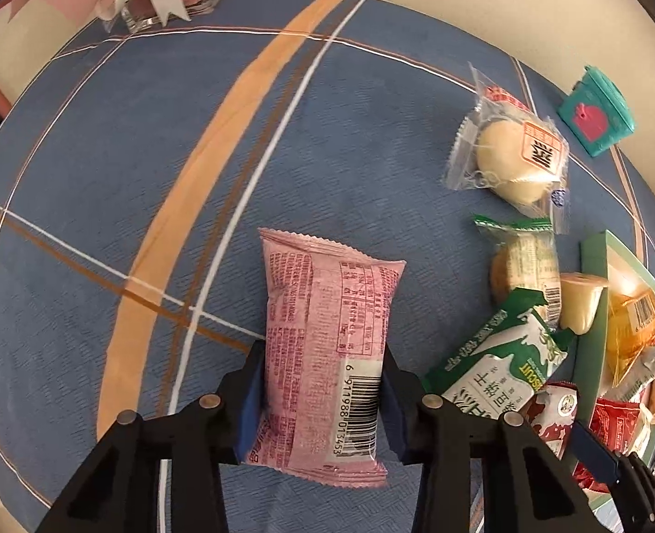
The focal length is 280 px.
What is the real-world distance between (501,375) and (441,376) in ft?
0.094

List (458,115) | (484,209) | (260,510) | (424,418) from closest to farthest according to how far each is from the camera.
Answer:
1. (424,418)
2. (260,510)
3. (484,209)
4. (458,115)

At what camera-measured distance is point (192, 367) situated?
11.1cm

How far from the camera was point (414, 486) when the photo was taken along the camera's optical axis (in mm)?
110

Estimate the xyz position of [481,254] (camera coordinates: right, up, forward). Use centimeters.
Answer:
(8.8, 0.7, 14.4)

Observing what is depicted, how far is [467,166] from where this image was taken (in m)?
0.141

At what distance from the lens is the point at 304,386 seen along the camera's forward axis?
8.2cm

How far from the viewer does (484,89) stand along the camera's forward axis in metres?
0.123

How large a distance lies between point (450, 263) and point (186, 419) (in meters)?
0.137

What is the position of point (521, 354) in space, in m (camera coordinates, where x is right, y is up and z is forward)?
(0.087, -0.038, 0.100)

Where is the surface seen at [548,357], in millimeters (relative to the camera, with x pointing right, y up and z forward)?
(105, -42, 98)

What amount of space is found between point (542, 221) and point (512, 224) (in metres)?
0.027

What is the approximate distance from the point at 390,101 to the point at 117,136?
186mm

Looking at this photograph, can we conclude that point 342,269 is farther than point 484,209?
No

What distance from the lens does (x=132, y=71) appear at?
154 mm

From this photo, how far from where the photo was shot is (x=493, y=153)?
0.132 meters

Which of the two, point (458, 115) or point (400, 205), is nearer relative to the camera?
point (400, 205)

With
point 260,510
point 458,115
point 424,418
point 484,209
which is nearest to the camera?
point 424,418

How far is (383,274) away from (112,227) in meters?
0.141

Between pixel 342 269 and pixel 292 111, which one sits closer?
pixel 342 269

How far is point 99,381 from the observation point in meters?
0.099

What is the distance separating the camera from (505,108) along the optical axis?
0.119 meters

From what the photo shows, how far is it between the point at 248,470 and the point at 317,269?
98 millimetres
